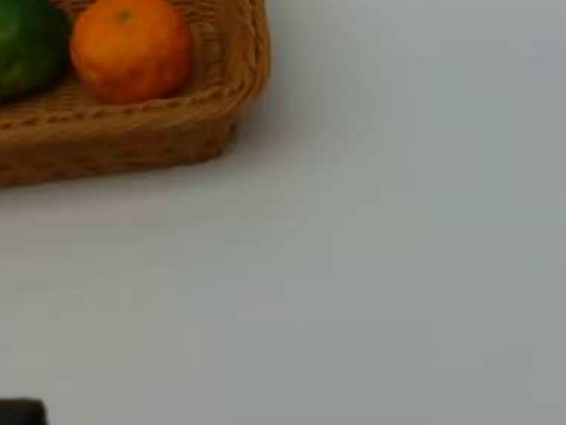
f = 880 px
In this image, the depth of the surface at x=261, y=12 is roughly 56cm.
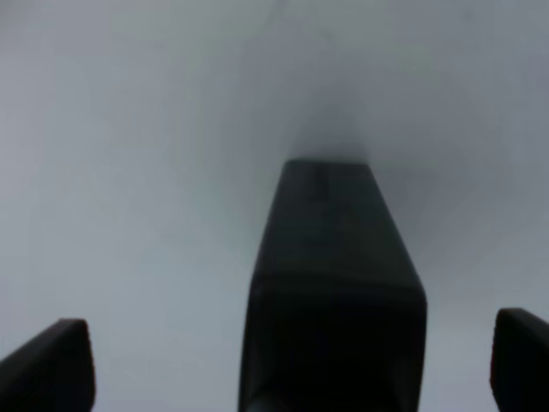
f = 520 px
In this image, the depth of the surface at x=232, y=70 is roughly 19cm.
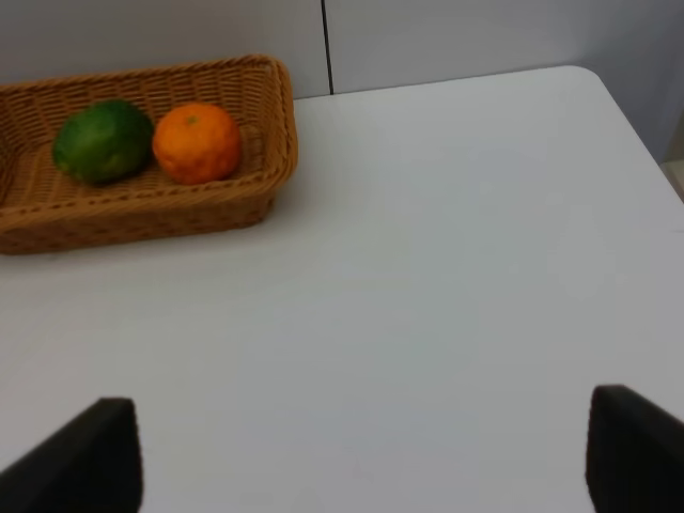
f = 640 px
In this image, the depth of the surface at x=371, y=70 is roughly 68cm.
